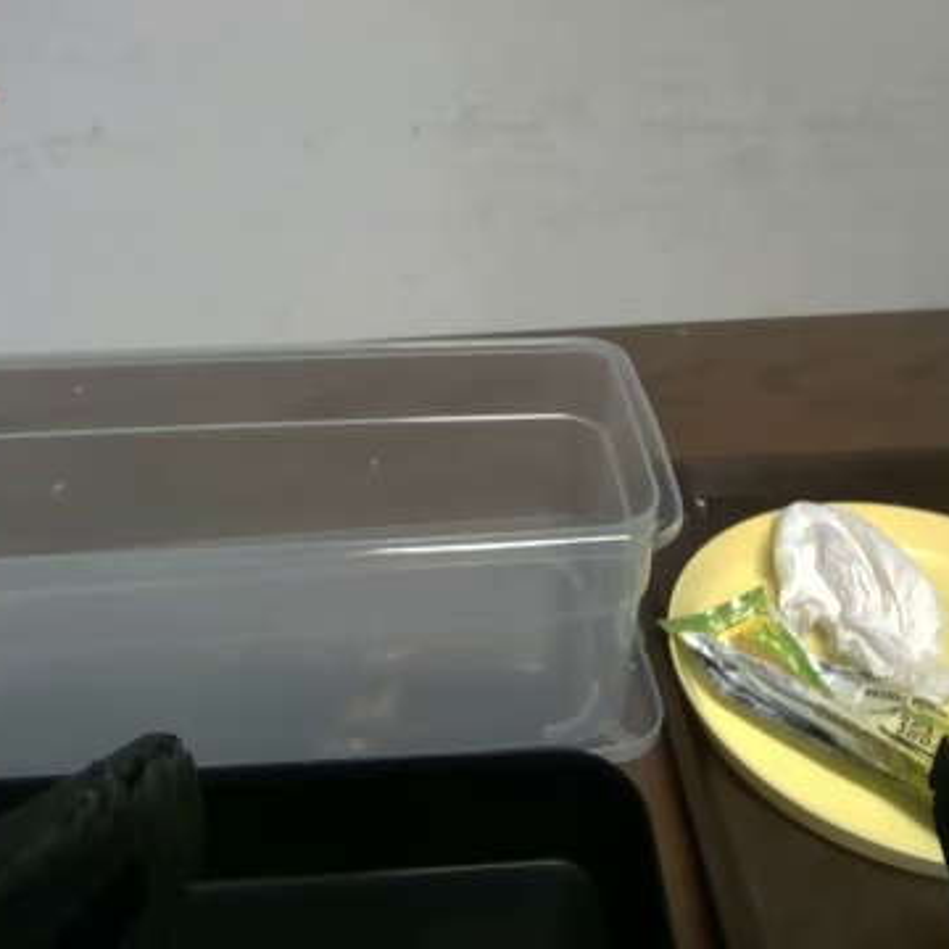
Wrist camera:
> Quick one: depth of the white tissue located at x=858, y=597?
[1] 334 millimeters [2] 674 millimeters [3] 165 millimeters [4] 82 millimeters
1
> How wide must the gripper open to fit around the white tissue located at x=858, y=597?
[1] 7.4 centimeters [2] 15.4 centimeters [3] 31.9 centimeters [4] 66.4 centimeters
1
